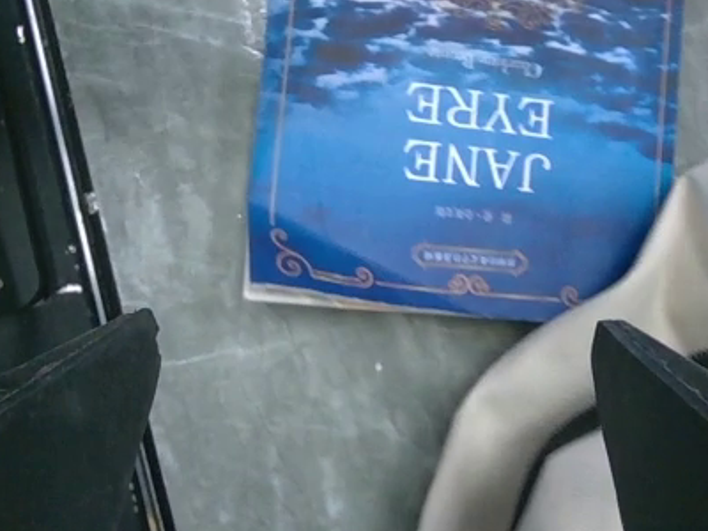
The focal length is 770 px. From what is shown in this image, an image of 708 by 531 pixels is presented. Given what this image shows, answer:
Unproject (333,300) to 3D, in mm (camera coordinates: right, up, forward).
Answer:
(-7, -12, 272)

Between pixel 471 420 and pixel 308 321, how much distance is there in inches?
2.62

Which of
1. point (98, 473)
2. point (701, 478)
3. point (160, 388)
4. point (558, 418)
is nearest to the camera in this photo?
point (701, 478)

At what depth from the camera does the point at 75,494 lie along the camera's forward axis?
114 mm

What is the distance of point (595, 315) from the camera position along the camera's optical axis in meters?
0.249

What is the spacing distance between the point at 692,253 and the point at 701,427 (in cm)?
17.5

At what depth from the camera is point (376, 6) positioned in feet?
0.828

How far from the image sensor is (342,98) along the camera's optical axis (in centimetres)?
24.9

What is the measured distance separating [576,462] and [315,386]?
0.311ft

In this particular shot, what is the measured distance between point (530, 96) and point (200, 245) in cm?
12.4

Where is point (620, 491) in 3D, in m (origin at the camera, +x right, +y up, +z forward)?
(0.045, -0.038, 0.127)

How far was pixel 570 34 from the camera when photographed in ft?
0.849

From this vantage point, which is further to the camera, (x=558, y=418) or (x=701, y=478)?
(x=558, y=418)

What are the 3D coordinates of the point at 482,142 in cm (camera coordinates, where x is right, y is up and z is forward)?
(4.3, 4.1, 25.4)

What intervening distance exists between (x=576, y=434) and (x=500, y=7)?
142 millimetres

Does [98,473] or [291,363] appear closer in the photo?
[98,473]

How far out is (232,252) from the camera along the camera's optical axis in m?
0.271

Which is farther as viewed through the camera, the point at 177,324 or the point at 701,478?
the point at 177,324

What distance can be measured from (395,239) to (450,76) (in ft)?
0.189

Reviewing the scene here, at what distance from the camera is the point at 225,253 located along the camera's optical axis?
0.889 feet

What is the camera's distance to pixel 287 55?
9.89 inches

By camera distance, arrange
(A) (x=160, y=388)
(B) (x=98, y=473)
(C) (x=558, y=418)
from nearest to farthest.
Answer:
(B) (x=98, y=473), (C) (x=558, y=418), (A) (x=160, y=388)

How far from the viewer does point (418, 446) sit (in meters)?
0.280
